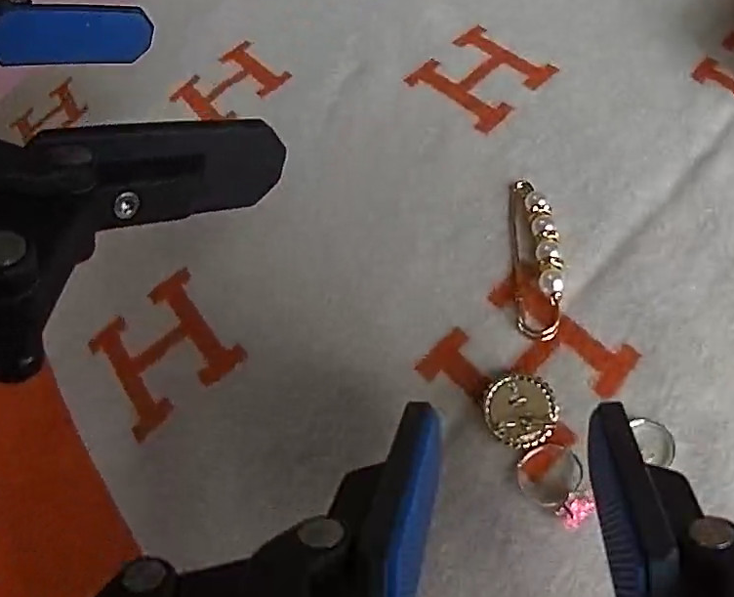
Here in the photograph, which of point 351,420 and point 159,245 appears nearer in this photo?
point 351,420

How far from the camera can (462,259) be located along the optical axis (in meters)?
0.17

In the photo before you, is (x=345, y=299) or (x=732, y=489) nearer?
(x=732, y=489)

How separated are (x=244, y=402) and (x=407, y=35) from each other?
0.522 ft

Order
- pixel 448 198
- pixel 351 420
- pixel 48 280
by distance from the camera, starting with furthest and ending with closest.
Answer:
pixel 448 198, pixel 351 420, pixel 48 280

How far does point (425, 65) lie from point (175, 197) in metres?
0.14

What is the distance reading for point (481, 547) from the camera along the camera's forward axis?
133 mm

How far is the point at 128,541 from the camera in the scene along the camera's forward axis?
0.507 feet

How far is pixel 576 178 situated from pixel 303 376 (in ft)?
0.34

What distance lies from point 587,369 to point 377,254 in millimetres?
71

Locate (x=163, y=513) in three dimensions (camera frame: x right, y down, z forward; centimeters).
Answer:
(-6.1, 6.0, 15.7)

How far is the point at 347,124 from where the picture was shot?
0.21 metres

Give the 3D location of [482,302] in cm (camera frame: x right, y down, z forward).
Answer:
(3.2, 0.1, 16.4)

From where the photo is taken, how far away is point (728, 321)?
142 mm

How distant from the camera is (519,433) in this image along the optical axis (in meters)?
0.14

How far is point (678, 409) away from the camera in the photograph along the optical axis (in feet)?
0.44

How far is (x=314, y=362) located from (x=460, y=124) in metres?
0.10

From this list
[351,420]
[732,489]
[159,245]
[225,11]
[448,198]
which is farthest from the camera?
[225,11]

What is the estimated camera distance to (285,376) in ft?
0.55

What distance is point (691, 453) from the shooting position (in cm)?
12.9

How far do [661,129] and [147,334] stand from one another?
18.5cm

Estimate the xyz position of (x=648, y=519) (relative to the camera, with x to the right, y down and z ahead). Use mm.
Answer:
(38, 32, 72)

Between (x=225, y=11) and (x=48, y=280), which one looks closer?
(x=48, y=280)
